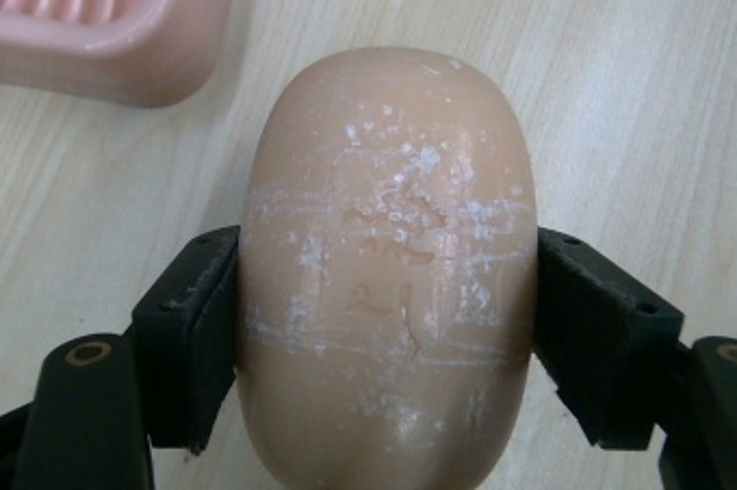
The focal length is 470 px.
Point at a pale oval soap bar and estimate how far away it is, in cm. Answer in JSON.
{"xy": [389, 265], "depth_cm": 7.3}
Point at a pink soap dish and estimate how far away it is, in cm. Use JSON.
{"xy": [102, 33], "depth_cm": 10.6}
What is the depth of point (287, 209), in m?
0.077
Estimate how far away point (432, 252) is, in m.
0.073
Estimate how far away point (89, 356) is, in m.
0.066
